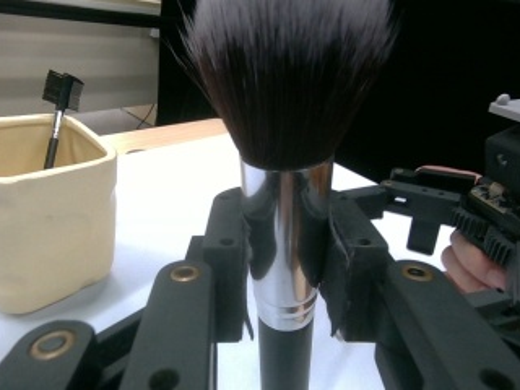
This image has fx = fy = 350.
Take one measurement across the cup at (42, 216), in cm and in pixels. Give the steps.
Real size ≈ 12.8 cm
Edge pixels: (18, 116), (62, 297)
Size in the image = √((62 - 18)² + (297 - 116)²) = 186 px
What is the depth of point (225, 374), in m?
0.231
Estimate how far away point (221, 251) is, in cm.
7.6
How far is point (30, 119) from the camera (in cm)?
24.3
